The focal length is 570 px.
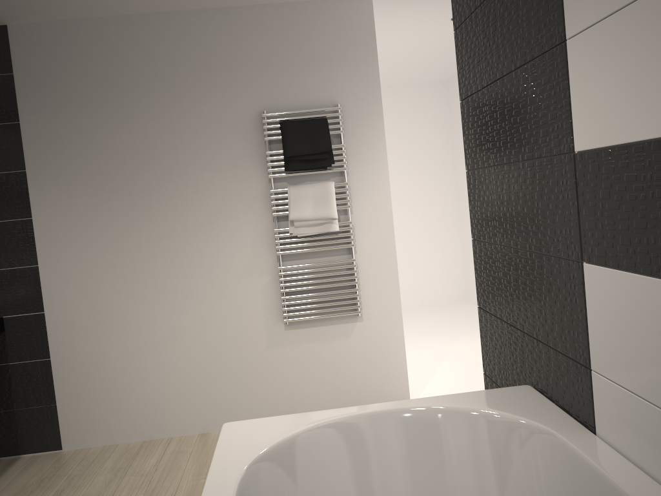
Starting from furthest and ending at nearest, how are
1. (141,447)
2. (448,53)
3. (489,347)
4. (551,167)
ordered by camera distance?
(448,53)
(141,447)
(489,347)
(551,167)

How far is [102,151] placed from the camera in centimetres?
336

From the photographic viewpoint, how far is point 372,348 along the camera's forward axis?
11.6 ft

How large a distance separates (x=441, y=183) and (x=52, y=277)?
173 inches

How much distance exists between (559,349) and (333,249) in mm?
1963

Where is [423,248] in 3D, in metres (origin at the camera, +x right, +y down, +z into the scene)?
(1.07, 0.22, 6.58)

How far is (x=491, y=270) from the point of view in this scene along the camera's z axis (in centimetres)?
215

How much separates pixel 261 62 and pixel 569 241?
2381 millimetres

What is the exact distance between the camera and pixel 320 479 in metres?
1.67

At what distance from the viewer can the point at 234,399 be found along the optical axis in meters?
3.49

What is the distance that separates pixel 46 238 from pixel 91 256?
0.91 feet

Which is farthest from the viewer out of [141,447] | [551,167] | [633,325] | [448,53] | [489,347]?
[448,53]

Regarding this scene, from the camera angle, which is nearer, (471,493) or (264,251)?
(471,493)

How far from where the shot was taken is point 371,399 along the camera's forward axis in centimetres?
355

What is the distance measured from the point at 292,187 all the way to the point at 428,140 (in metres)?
3.49

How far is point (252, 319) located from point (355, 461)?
6.04 feet

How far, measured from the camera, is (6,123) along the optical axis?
10.9ft

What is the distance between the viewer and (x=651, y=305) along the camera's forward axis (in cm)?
119

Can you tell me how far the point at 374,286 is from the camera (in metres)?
3.52

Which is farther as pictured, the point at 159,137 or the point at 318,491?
the point at 159,137

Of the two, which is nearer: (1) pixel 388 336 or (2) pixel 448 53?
(1) pixel 388 336

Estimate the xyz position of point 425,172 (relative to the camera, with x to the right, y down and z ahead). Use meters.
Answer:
(1.09, -0.64, 6.54)

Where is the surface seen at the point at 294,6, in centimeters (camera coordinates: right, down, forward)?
(-21, -133, 340)
